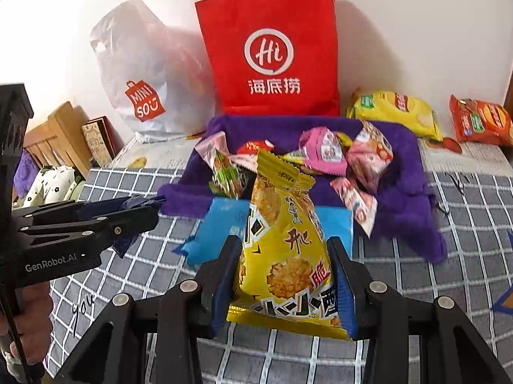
<question>Is the pink snack bag near <322, 147> more than 80 millimetres in width? Reply YES or NO.</question>
<answer>NO</answer>
<question>Where along the depth axis is the pink snack bag near <322, 147>, counting from the camera?</question>
<answer>~296 millimetres</answer>
<question>the depth at the orange chip bag near <481, 121>?</question>
<answer>~356 millimetres</answer>
